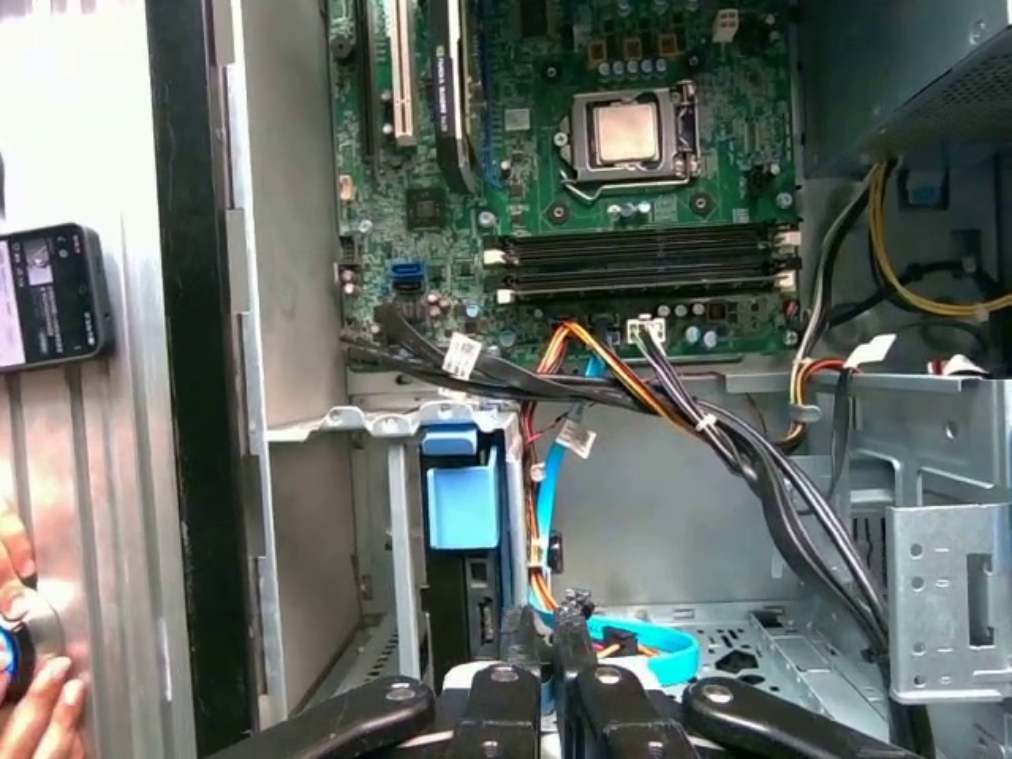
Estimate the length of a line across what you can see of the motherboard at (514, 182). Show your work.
True size ~ 24.1 cm
Edge pixels: (339, 182), (794, 182)
Size in pixels = 794 - 339 = 455 px
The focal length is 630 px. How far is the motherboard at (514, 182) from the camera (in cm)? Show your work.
Distance from the camera = focal length * true size / size in pixels = 630 * 24.1 / 455 = 33.4 cm
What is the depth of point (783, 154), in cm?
32.5
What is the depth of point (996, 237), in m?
0.325
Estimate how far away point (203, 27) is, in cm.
18.3
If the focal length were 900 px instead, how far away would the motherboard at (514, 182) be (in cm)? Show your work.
Distance from the camera = focal length * true size / size in pixels = 900 * 24.1 / 455 = 47.7 cm
